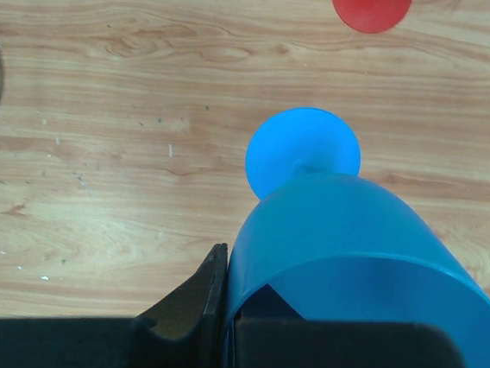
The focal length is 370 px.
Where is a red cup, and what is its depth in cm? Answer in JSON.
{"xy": [371, 16], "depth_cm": 33.6}
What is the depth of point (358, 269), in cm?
14.4
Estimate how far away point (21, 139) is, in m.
0.343
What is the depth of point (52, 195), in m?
0.351
